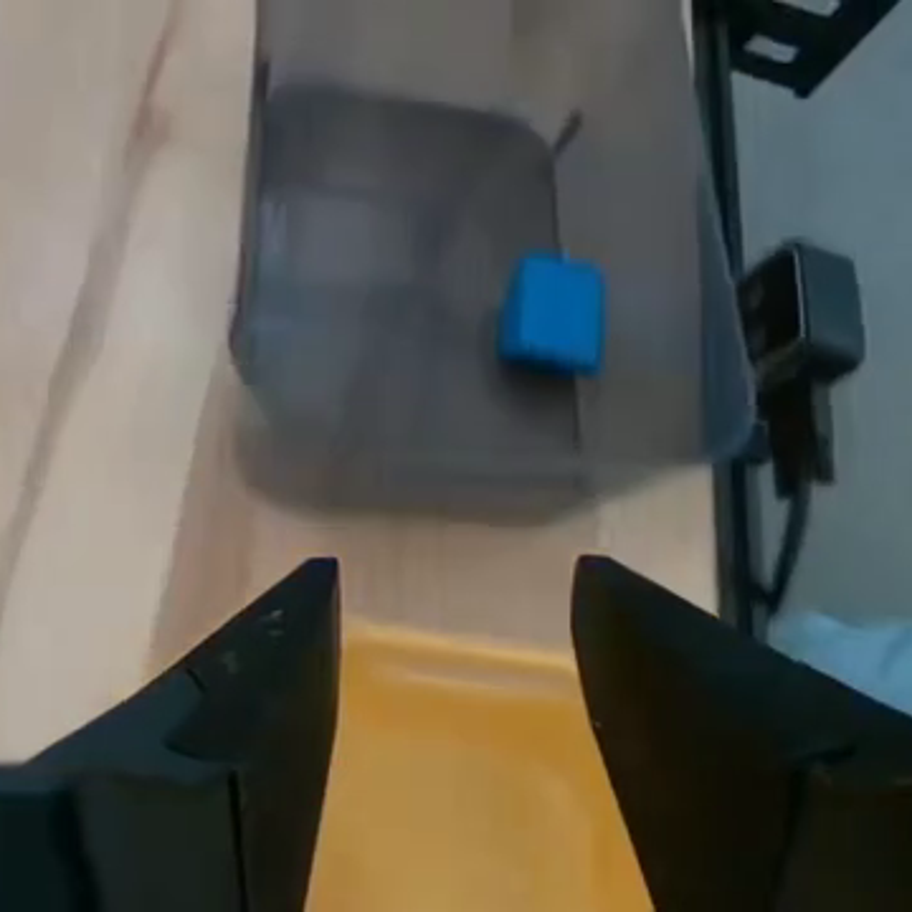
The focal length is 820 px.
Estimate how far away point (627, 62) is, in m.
0.37
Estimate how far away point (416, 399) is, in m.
0.29
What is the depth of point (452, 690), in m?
0.25
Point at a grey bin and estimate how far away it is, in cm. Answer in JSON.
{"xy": [477, 125], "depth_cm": 33.8}
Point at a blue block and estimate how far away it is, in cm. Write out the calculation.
Position in the image: (551, 333)
Edges: (506, 303), (601, 321)
Apparent size = sqrt((601 - 506)**2 + (321 - 303)**2) = 97 px
Actual size ~ 3.3 cm
Distance = focal length * actual size / apparent size = 820 * 3.3 / 97 = 27.9 cm
